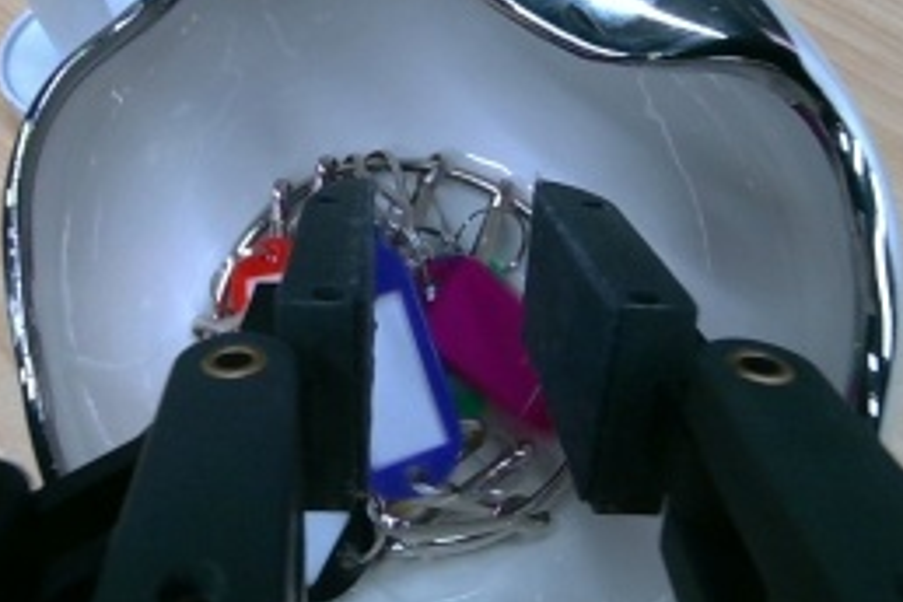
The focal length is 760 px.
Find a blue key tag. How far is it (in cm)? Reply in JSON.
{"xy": [414, 421], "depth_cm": 14.0}
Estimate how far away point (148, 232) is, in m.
0.15
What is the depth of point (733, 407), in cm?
6.5
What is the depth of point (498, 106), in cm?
16.5
